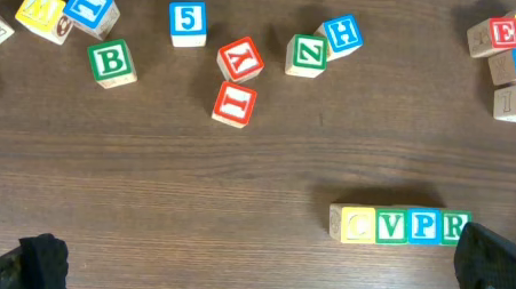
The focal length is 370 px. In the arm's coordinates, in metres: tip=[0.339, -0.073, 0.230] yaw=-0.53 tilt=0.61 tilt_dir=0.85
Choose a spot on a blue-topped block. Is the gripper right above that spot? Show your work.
Blue-topped block: at (426, 217)
Where the gripper would land: (212, 198)
Error right in the image ~ 0.184 m
Error up in the image ~ -0.016 m
Image right, in the arm's axes = (cos(yaw), sin(yaw)) = (cos(-0.53), sin(-0.53)) = (0.863, -0.506)
Image up, in the arm's axes = (-sin(yaw), cos(yaw)) = (0.506, 0.863)
Move = error right * image right + error up * image up = 0.184 * (0.863, -0.506) + (-0.016) * (0.506, 0.863) = (0.151, -0.107) m
Target = tip + move = (0.339, -0.073) + (0.151, -0.107) = (0.490, -0.180) m
Distance to move = sqrt(0.151**2 + (-0.107)**2) = 0.185 m
Lined up (within 0.02 m)? 0.185 >= 0.02, so no
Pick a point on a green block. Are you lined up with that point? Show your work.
Green block: at (393, 218)
Where the gripper would land: (212, 198)
Error right in the image ~ 0.153 m
Error up in the image ~ -0.016 m
Image right, in the arm's axes = (cos(yaw), sin(yaw)) = (cos(-0.53), sin(-0.53)) = (0.863, -0.506)
Image up, in the arm's axes = (-sin(yaw), cos(yaw)) = (0.506, 0.863)
Move = error right * image right + error up * image up = 0.153 * (0.863, -0.506) + (-0.016) * (0.506, 0.863) = (0.124, -0.091) m
Target = tip + move = (0.339, -0.073) + (0.124, -0.091) = (0.463, -0.164) m
Distance to move = sqrt(0.124**2 + (-0.091)**2) = 0.154 m
Lined up (within 0.02 m)? 0.154 >= 0.02, so no
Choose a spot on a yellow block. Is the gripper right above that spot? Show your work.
Yellow block: at (41, 7)
Where the gripper would land: (212, 198)
Error right in the image ~ -0.144 m
Error up in the image ~ 0.154 m
Image right, in the arm's axes = (cos(yaw), sin(yaw)) = (cos(-0.53), sin(-0.53)) = (0.863, -0.506)
Image up, in the arm's axes = (-sin(yaw), cos(yaw)) = (0.506, 0.863)
Move = error right * image right + error up * image up = -0.144 * (0.863, -0.506) + 0.154 * (0.506, 0.863) = (-0.046, 0.206) m
Target = tip + move = (0.339, -0.073) + (-0.046, 0.206) = (0.293, 0.133) m
Distance to move = sqrt((-0.046)**2 + 0.206**2) = 0.211 m
Lined up (within 0.02 m)? 0.211 >= 0.02, so no
